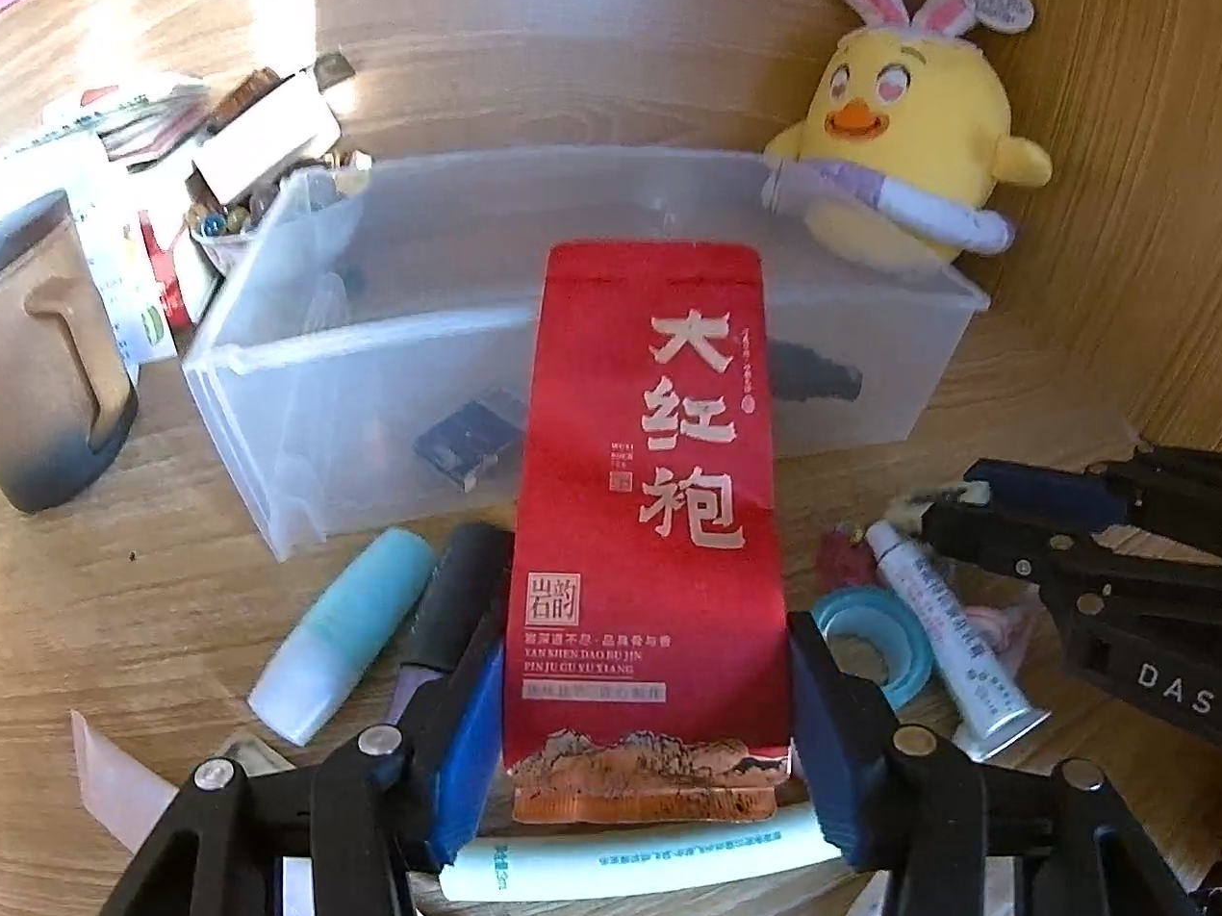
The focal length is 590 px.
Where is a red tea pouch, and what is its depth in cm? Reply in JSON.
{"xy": [639, 453], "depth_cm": 12.3}
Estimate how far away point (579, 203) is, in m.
0.27
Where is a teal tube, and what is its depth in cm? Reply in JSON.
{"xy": [342, 636], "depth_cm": 13.8}
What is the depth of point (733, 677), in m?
0.11
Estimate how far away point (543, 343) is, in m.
0.13
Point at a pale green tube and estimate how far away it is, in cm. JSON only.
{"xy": [639, 862], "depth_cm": 10.7}
